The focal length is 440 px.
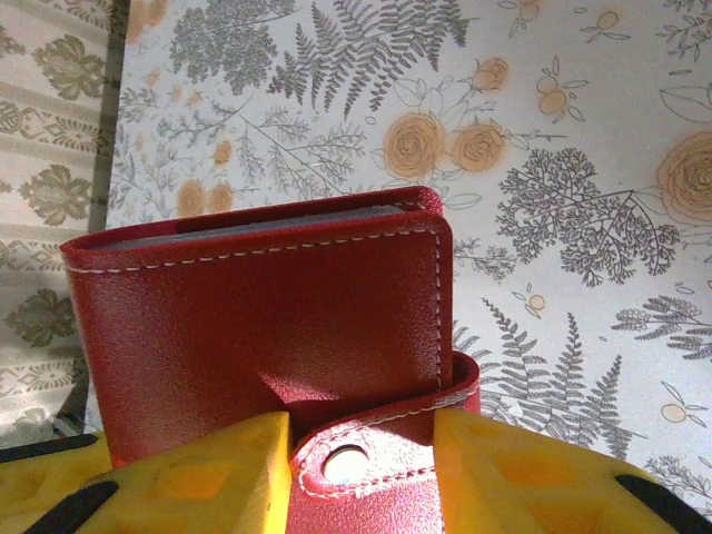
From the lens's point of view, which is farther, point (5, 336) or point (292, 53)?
point (5, 336)

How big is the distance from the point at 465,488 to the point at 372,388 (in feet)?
0.084

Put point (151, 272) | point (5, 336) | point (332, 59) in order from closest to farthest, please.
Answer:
point (151, 272), point (332, 59), point (5, 336)

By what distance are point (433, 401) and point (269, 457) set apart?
3.4cm

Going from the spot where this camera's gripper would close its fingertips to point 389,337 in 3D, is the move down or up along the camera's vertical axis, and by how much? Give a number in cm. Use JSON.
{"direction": "up", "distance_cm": 2.2}

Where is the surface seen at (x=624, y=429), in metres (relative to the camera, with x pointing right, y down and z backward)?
(0.123, 0.076, -0.199)

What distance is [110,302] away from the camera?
0.241 feet

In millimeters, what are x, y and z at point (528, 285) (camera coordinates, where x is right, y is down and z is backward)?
(88, 10, -224)

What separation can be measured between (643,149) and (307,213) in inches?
7.23

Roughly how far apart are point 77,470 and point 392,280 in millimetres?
94

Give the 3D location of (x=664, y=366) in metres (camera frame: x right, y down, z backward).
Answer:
(0.136, 0.044, -0.191)

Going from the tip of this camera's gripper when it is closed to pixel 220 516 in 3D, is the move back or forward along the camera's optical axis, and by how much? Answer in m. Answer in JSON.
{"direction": "back", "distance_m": 0.037}

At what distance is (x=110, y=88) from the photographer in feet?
1.681

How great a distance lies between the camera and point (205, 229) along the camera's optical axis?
0.283 ft

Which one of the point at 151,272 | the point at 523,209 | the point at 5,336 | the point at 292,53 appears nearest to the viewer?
the point at 151,272

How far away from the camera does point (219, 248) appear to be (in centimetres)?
7.4

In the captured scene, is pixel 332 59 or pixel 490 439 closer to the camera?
pixel 490 439

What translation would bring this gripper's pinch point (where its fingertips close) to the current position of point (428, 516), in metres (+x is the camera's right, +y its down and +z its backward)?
(0.015, 0.021, -0.005)

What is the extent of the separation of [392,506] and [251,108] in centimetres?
31.7

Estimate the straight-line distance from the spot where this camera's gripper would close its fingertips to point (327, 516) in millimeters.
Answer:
21

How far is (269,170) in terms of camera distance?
0.329 m

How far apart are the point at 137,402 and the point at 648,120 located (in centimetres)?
22.8

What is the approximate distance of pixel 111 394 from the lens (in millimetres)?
81

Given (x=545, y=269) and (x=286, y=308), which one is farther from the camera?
(x=545, y=269)

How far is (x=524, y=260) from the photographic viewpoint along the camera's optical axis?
22.5 centimetres

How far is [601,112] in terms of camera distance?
20.7 centimetres

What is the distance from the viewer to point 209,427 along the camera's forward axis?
85mm
